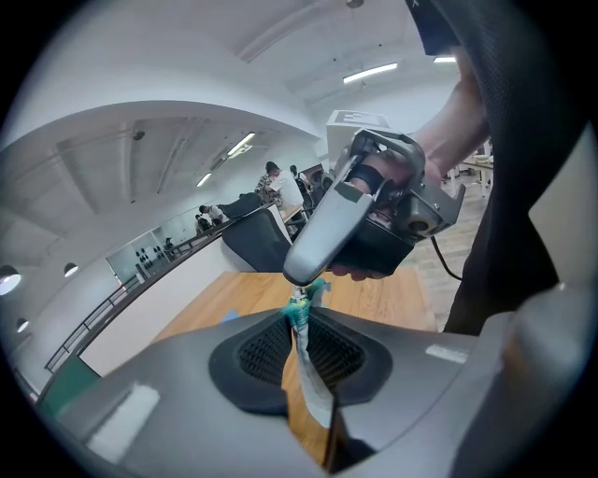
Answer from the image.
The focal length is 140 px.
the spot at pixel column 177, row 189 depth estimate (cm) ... 421.4
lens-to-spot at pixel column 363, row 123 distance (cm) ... 11.3
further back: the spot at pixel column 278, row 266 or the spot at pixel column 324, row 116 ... spot at pixel column 324, row 116
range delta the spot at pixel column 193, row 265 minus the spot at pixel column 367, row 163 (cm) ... 56.8
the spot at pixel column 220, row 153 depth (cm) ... 398.1
